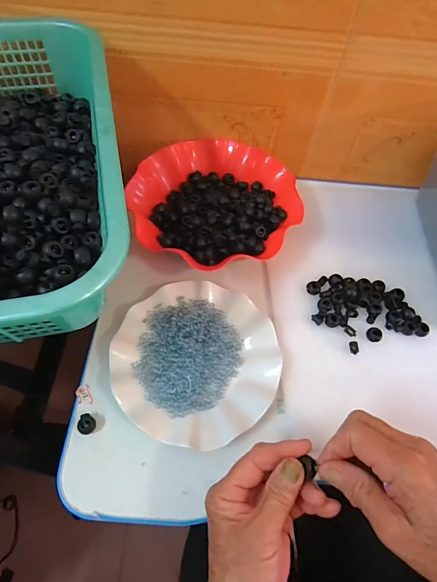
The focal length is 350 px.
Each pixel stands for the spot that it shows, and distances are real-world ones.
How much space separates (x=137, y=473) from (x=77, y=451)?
0.064 metres

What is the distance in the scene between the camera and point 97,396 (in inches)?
14.97

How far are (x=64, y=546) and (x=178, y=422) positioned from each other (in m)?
0.760

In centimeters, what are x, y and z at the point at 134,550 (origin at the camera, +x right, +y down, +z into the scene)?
(-20.4, 63.5, 85.4)

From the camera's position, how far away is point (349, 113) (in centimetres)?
48.4

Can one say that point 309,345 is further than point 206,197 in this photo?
No

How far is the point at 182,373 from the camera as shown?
0.381 metres

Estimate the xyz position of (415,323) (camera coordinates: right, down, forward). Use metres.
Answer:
(0.240, 0.040, 0.427)

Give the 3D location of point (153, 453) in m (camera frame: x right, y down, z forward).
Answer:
(-0.066, 0.165, 0.355)

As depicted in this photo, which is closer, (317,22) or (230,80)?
(317,22)

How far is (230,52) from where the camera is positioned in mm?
434

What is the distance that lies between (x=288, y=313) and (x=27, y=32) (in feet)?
1.470

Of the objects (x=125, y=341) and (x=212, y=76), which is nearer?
(x=125, y=341)

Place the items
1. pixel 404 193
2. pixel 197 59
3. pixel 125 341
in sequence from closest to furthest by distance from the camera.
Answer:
pixel 125 341
pixel 197 59
pixel 404 193

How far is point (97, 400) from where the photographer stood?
37.8cm

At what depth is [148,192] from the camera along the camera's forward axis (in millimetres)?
494

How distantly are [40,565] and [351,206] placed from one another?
103.0 centimetres

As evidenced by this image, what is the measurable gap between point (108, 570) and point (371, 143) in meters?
1.056

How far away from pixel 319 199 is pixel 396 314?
8.34 inches

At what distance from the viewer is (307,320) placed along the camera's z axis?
42.8 centimetres

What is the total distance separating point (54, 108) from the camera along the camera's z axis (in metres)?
0.397

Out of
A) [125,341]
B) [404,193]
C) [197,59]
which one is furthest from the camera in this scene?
[404,193]

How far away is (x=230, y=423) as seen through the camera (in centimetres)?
35.3
